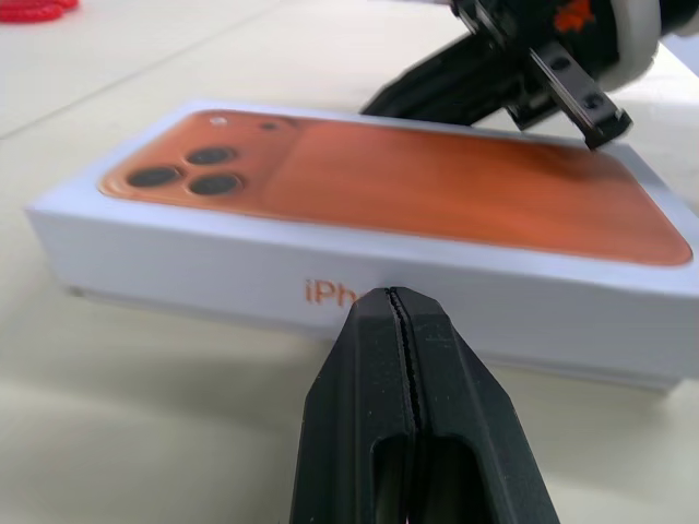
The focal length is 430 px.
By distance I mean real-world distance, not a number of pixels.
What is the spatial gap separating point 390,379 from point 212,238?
60 mm

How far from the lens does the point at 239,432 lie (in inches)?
3.92

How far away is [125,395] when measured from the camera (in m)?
0.106

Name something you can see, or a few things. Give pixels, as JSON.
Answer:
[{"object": "lid", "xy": [393, 180]}]

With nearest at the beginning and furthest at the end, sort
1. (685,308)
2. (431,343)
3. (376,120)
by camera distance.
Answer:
(431,343)
(685,308)
(376,120)

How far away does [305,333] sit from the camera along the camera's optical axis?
0.390 feet

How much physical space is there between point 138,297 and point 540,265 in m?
0.108

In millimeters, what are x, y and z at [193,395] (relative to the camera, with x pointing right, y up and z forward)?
(-39, -33, 106)

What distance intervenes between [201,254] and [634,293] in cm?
10.1

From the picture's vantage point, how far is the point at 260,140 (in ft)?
0.471

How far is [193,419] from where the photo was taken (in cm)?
10.2

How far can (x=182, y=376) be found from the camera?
0.362 ft

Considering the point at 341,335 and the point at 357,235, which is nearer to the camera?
the point at 341,335

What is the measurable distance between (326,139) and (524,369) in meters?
0.095

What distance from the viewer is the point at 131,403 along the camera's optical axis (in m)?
0.104

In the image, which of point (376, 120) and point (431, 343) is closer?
point (431, 343)

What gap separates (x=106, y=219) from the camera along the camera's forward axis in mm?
107

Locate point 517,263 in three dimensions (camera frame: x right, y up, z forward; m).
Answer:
(0.037, 0.000, 0.096)
